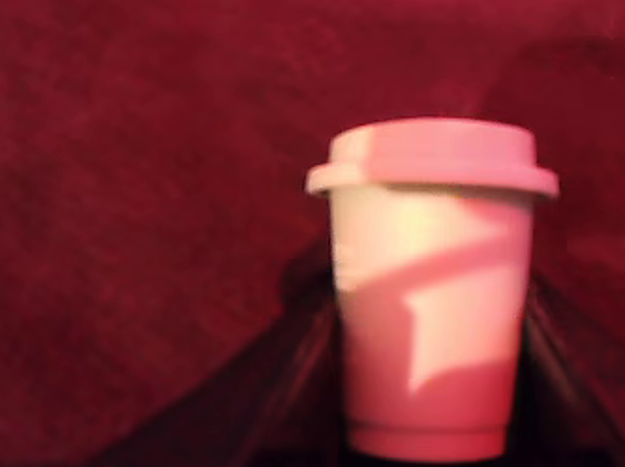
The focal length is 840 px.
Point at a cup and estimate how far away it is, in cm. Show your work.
Pixel: (430, 194)
Endpoints: (431, 119), (431, 462)
Span in the image = 462 - 119 = 343 px
Real span ~ 4.2 cm
Distance = focal length * real span / span in the image = 840 * 4.2 / 343 = 10.3 cm
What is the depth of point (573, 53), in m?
0.169
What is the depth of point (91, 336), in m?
0.133
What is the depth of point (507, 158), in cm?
11.0
